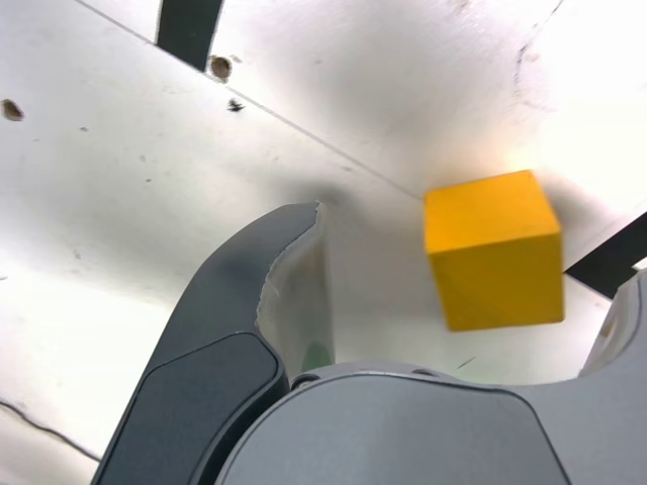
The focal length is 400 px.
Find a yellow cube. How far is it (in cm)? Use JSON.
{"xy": [492, 232], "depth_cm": 12.4}
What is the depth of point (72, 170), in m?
0.187
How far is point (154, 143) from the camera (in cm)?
17.0
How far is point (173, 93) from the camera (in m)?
0.153
